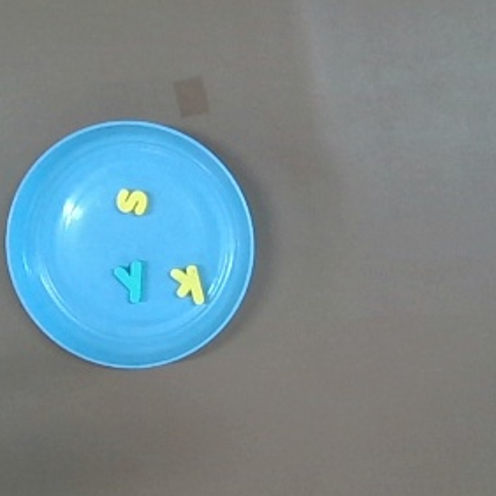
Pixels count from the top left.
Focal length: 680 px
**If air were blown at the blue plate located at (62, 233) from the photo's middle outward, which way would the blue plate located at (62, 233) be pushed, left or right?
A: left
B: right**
A

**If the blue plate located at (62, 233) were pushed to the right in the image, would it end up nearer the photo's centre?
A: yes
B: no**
A

